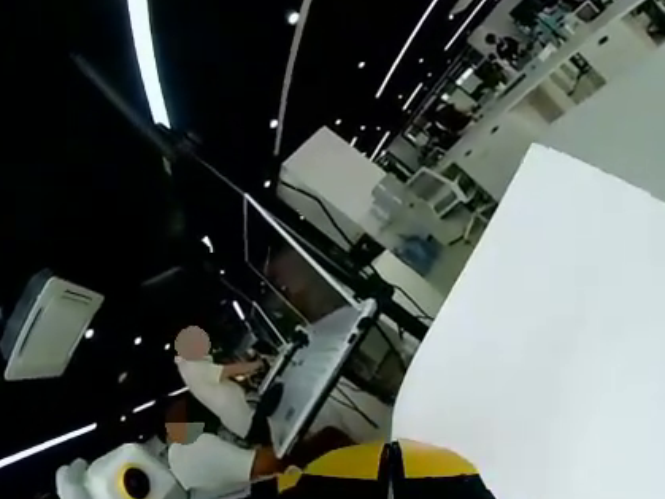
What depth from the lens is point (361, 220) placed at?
14.654 ft

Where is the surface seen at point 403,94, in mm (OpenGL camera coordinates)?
(1136, 2743, -5337)

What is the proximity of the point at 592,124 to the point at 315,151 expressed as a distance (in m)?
4.577

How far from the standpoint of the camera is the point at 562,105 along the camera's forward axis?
7.420ft

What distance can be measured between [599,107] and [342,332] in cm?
73.9

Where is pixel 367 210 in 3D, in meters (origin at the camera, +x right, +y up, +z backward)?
(0.462, 0.529, -4.500)

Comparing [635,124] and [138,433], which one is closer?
[635,124]

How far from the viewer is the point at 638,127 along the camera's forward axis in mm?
330

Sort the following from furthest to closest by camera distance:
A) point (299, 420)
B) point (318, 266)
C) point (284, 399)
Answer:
point (284, 399) → point (318, 266) → point (299, 420)

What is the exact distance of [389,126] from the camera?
5.605 meters

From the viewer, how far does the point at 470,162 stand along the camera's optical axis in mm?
2632

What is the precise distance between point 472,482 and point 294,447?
38.4cm

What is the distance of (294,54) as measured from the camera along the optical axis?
3.011 meters

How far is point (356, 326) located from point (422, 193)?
3.057 meters

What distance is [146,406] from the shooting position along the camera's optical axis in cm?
429.4

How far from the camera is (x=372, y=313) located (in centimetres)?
46.6

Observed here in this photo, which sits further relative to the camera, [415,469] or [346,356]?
[346,356]

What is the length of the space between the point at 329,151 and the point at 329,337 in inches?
181.48

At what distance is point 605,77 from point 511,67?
3.571 metres

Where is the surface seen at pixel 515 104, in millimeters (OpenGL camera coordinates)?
(1293, 1145, -2073)

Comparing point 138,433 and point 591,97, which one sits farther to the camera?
point 138,433

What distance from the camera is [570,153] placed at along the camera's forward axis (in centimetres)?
52.9

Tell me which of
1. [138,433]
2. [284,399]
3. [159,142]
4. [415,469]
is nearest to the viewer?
[415,469]
